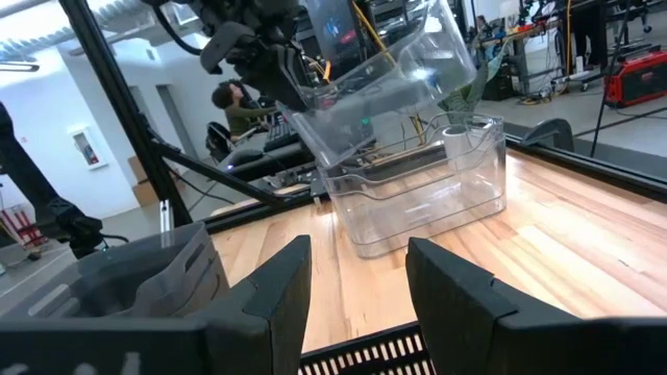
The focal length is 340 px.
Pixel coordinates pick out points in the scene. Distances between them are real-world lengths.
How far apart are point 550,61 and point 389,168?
4018mm

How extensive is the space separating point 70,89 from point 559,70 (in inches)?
218.00

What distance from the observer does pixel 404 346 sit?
0.852 feet

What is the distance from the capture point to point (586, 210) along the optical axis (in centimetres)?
41.4

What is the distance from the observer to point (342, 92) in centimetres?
39.9

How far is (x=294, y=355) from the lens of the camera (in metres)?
0.08

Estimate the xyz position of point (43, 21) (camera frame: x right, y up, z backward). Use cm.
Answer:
(-307.3, 179.1, -357.3)

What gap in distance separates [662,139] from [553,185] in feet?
7.44

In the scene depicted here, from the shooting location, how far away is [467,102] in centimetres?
61.4

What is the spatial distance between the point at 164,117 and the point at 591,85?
4768mm

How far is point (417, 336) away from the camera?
262 mm

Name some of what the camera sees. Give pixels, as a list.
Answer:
- clear basket [380,73]

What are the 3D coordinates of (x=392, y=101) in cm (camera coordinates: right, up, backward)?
(7.1, 10.2, -39.2)

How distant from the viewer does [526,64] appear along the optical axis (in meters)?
3.52

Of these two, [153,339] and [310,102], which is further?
[310,102]

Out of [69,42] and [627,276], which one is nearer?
[627,276]

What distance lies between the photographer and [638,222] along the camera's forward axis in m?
0.37

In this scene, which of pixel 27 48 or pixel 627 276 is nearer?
pixel 627 276
